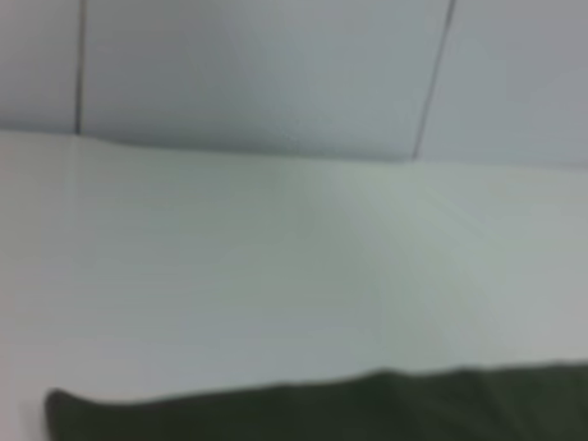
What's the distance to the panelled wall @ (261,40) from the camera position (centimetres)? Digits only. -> 82.5
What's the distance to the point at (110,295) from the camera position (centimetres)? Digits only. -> 50.3
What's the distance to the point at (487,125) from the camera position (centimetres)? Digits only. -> 96.1
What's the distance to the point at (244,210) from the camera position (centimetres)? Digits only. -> 68.1
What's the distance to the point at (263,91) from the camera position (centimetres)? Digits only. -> 84.9
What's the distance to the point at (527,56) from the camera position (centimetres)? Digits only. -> 94.0
